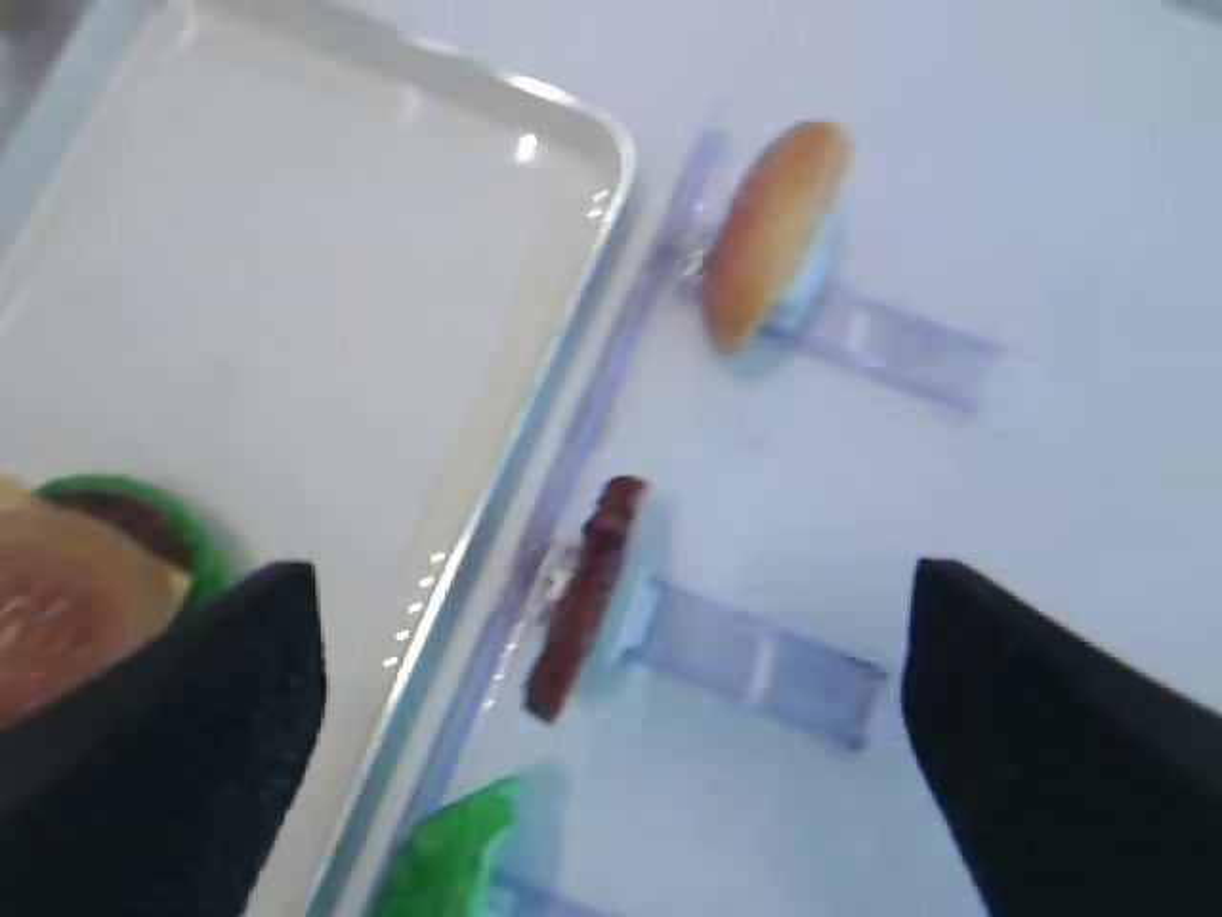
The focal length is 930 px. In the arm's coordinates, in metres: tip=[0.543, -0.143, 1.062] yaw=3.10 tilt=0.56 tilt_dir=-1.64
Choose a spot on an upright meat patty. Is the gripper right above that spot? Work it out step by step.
Upright meat patty: pixel (589, 591)
Where the gripper would land: (596, 605)
Gap right in the image: about -0.002 m
Gap up in the image: about 0.004 m
Image right, in the arm's axes = (cos(yaw), sin(yaw)) = (cos(3.10), sin(3.10)) = (-0.999, 0.042)
Image up, in the arm's axes = (-sin(yaw), cos(yaw)) = (-0.042, -0.999)
Move = gap right * image right + gap up * image up = -0.002 * (-0.999, 0.042) + 0.004 * (-0.042, -0.999) = (0.002, -0.004) m
Target = tip + move = (0.543, -0.143) + (0.002, -0.004) = (0.545, -0.147) m
Distance to move = sqrt(0.002^2 + (-0.004)^2) = 0.004 m
Lined up (within 0.02 m)? 0.004 < 0.02, so yes
